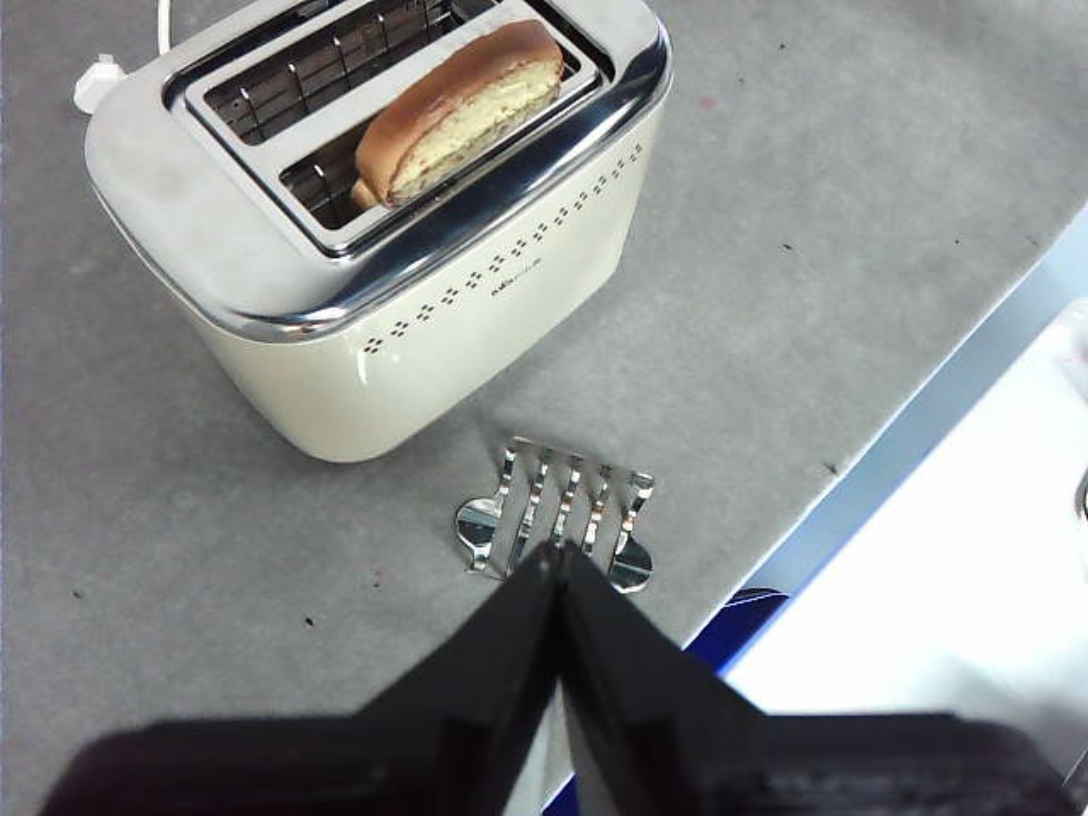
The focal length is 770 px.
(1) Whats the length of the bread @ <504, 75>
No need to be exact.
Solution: 0.09 m or so.
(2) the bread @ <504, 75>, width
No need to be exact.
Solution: Around 0.04 m across.
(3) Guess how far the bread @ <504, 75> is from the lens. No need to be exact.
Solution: About 0.30 m from the camera.
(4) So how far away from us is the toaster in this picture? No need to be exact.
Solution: I'd say 0.30 m.
